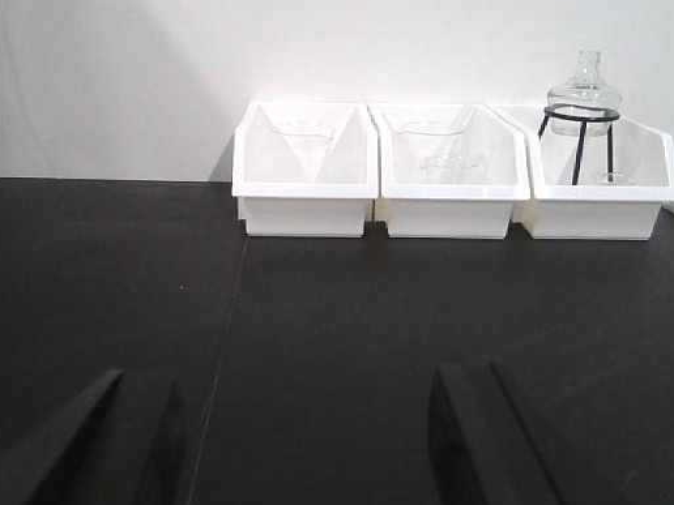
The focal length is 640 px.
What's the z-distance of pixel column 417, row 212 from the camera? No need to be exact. Maybe 27 in.
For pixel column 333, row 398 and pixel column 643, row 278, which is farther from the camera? My answer is pixel column 643, row 278.
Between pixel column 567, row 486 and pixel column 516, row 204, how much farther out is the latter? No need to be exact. About 27 in further away.
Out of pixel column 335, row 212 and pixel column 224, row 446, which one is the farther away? My answer is pixel column 335, row 212.
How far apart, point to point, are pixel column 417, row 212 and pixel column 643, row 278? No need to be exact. Roughly 9 in.
